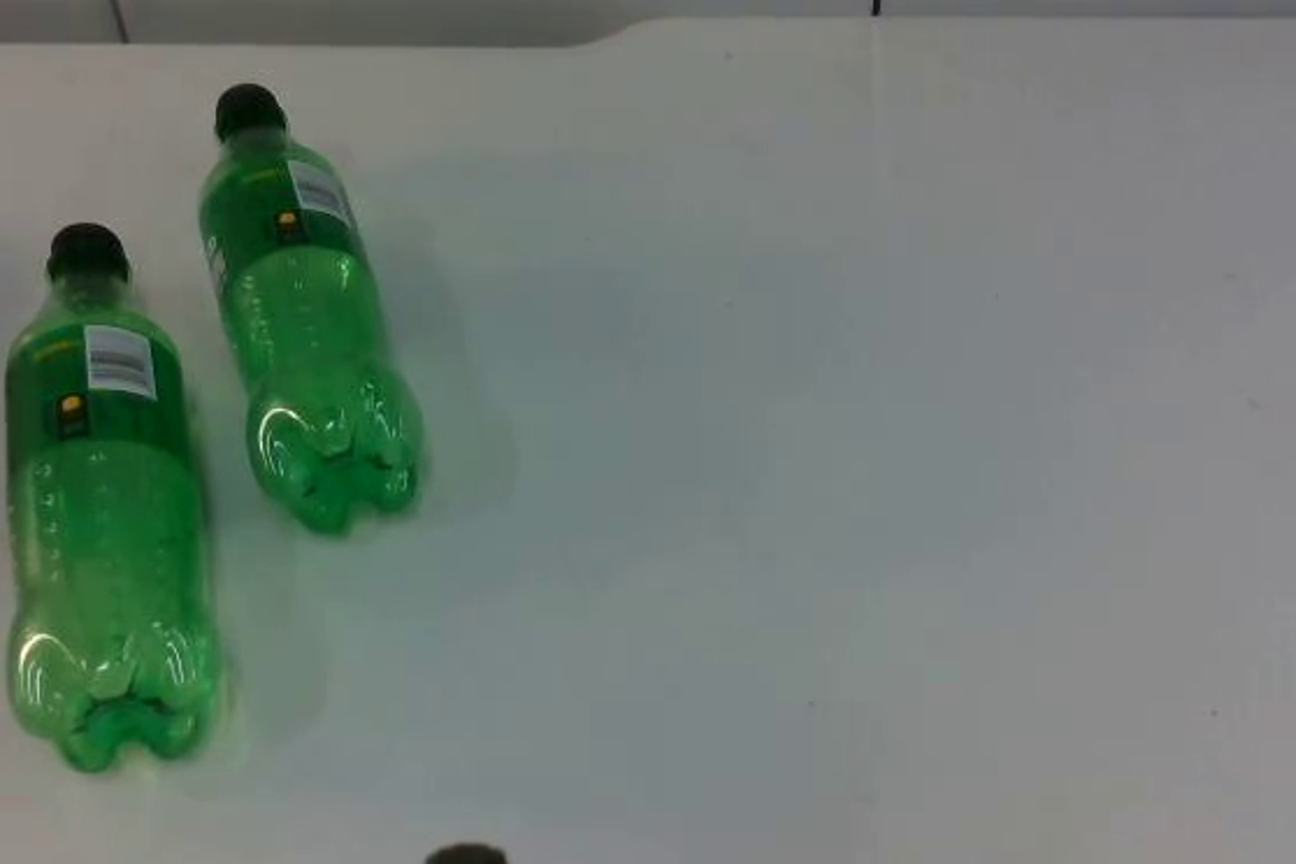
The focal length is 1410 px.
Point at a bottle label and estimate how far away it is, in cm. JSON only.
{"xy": [84, 382], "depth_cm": 48.4}
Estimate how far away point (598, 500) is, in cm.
52.2
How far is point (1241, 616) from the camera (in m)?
0.48
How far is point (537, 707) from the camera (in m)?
0.47
